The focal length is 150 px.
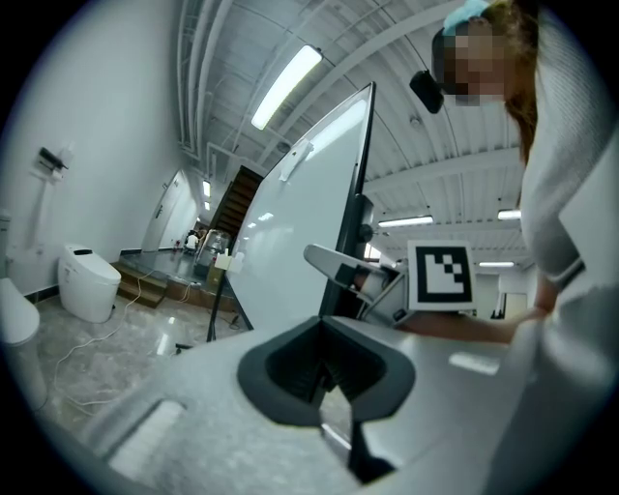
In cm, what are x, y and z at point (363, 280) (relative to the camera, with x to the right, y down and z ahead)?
(5.3, 3.7, 14.7)

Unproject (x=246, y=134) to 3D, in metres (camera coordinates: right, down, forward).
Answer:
(-1.055, -1.759, 1.859)

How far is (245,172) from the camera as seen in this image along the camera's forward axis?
8.709 ft

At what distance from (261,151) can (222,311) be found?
2.718m

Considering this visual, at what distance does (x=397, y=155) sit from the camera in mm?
1568

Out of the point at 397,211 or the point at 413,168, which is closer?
the point at 413,168

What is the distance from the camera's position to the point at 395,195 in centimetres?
235.3

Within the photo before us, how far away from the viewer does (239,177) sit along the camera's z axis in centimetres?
269.1

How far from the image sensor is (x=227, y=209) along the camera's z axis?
328.2 cm

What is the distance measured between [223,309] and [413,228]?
4121mm

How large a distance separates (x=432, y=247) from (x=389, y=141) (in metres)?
2.005

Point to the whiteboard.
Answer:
(299, 232)

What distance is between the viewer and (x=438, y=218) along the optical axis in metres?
2.418

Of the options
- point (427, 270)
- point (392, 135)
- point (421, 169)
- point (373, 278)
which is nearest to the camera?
point (427, 270)

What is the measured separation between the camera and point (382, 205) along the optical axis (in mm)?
2762

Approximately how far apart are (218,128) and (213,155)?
51.3 cm

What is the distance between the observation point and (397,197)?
236.9 centimetres

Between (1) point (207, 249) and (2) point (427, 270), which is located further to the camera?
(1) point (207, 249)
